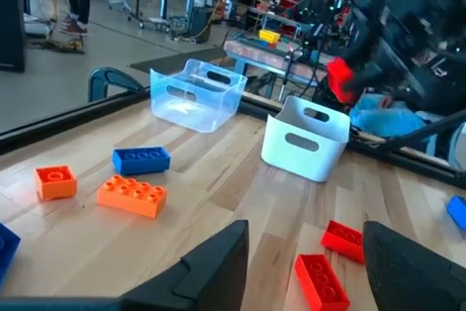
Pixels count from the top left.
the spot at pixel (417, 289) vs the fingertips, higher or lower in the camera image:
lower
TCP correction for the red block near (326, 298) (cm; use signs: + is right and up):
+3.1, -14.8
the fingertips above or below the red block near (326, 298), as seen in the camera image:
above
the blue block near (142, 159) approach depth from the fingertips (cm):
29.7
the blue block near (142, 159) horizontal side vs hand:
left
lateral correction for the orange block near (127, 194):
left
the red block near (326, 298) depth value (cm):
29.7
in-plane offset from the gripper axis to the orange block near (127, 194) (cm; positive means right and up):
-17.9, -7.6
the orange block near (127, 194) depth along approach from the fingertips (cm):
22.3
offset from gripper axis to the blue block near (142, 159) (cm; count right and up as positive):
-19.0, -5.9
